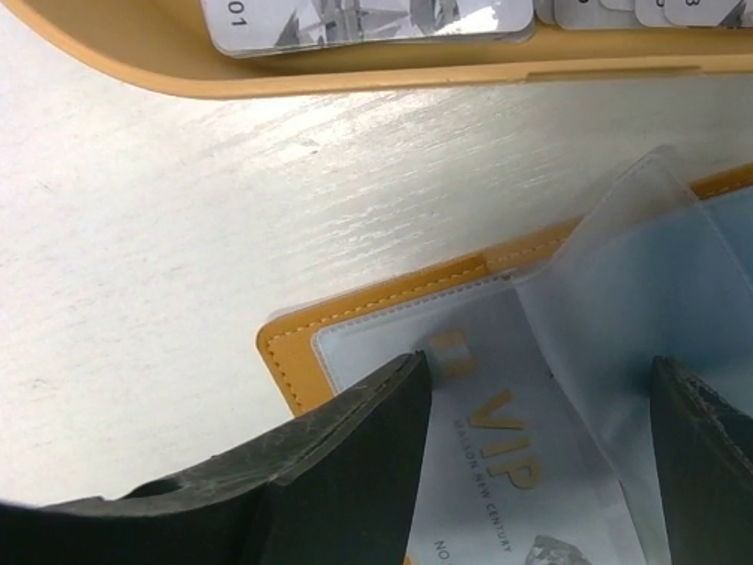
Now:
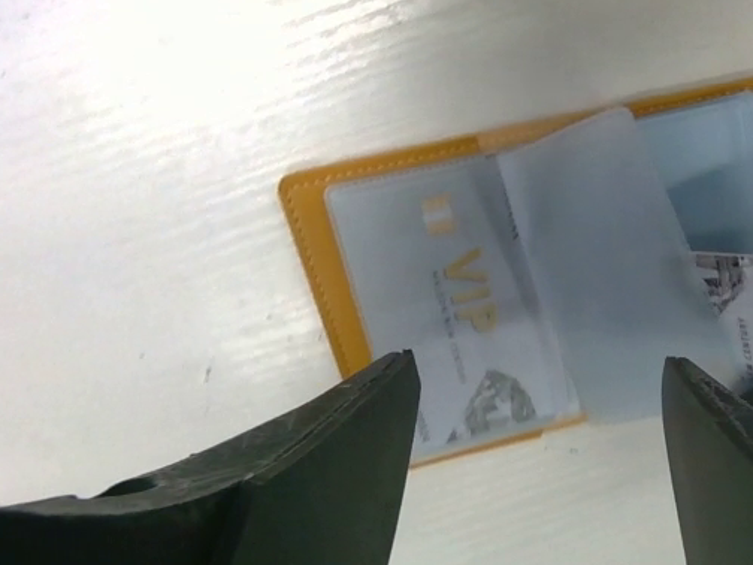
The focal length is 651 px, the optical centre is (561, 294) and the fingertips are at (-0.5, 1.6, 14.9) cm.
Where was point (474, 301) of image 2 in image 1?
[510, 453]
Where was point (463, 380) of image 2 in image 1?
[508, 547]
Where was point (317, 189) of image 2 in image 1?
[302, 336]
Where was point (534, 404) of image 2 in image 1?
out of view
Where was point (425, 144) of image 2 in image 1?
[422, 274]
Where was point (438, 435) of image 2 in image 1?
out of view
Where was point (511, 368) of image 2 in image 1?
[568, 534]
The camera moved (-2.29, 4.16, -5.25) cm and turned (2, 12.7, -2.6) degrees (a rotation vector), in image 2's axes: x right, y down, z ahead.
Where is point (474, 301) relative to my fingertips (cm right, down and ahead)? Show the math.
Same point in image 1: (510, 453)
Lens distortion: small
Without the rotation = (510, 453) rotated by (-2, -12.7, 2.6) degrees = (350, 479)
Shift in y = 479 - 301 = 178 px
Pixels from centre = 479 - 294 = 185 px
Depth = (focal length * move down - pixels from centre * move ahead) / shift = (651 * 4.16 - 185 * (-5.25)) / 178 = (2708.16 - (-971.25)) / 178 = 3679.41 / 178 = 20.7 cm
Right of the camera = (x - centre x) * depth / focal length = (474 - 561) * 20.7 / 651 = -2.8 cm
Down from the camera = (y - centre y) * depth / focal length = (301 - 294) * 20.7 / 651 = 0.2 cm
From the fingertips = (right, down, depth) - fingertips = (-2.8, 0.2, 20.7) - (-0.5, 1.6, 14.9) = (-2.3, -1.4, 5.8) cm
Between the fingers? no
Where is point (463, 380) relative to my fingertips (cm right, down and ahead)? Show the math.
Same point in image 1: (508, 547)
Lens distortion: small
Without the rotation = (508, 547) rotated by (-2, -12.7, 2.6) degrees = (343, 580)
Shift in y = 580 - 380 = 200 px
Pixels from centre = 580 - 294 = 286 px
Depth = (focal length * move down - pixels from centre * move ahead) / shift = (651 * 4.16 - 286 * (-5.25)) / 200 = (2708.16 - (-1501.5)) / 200 = 4209.66 / 200 = 21.0 cm
Right of the camera = (x - centre x) * depth / focal length = (463 - 561) * 21.0 / 651 = -3.2 cm
Down from the camera = (y - centre y) * depth / focal length = (380 - 294) * 21.0 / 651 = 2.8 cm
From the fingertips = (right, down, depth) - fingertips = (-3.2, 2.8, 21.0) - (-0.5, 1.6, 14.9) = (-2.7, 1.2, 6.1) cm
Between the fingers? no
